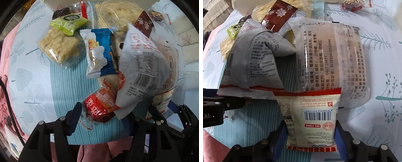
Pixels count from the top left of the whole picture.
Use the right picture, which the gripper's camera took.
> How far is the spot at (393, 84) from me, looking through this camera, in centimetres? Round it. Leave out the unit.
13
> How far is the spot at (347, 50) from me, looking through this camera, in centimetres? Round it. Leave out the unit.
11
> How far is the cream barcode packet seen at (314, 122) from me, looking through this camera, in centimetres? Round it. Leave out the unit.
9
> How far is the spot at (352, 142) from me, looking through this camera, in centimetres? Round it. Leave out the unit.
6
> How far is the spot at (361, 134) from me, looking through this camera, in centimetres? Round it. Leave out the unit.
11
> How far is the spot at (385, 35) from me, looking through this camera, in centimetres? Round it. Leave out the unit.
16
